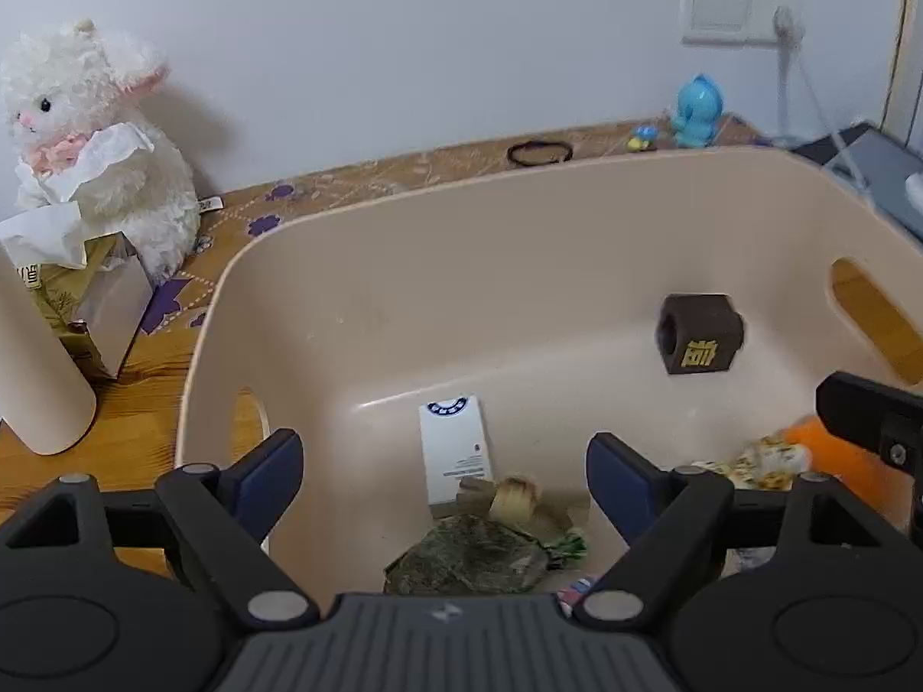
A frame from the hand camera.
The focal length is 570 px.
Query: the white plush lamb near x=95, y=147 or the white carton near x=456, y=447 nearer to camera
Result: The white carton, it seems.
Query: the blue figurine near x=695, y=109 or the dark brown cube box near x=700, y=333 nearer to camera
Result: The dark brown cube box, it seems.
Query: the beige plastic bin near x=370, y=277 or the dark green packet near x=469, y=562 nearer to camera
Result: The dark green packet, it seems.
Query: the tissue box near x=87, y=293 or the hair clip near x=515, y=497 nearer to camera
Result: The hair clip, it seems.
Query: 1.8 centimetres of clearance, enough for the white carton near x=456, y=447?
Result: No
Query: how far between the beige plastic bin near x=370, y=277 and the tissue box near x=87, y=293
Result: It comes to 8.6 inches.
